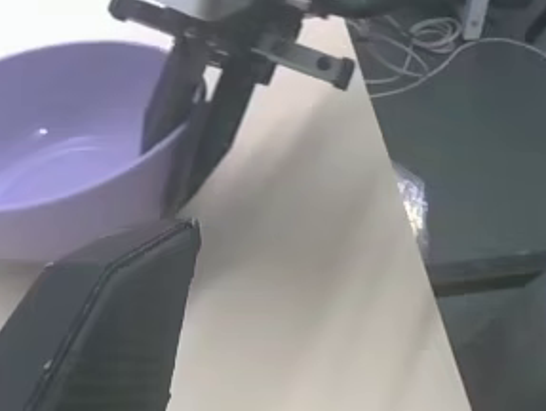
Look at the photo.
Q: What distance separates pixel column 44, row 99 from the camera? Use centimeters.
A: 39.0 cm
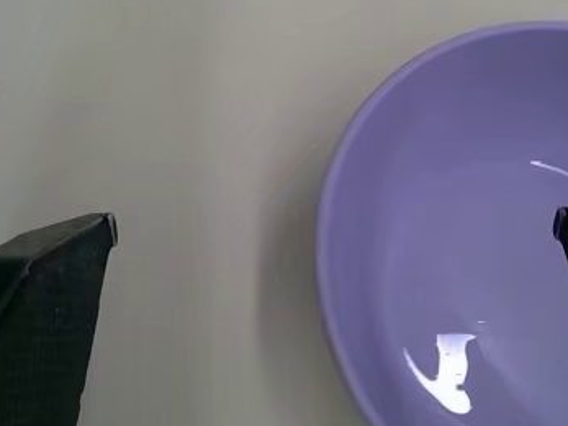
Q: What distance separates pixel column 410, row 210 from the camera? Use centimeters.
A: 19.5 cm
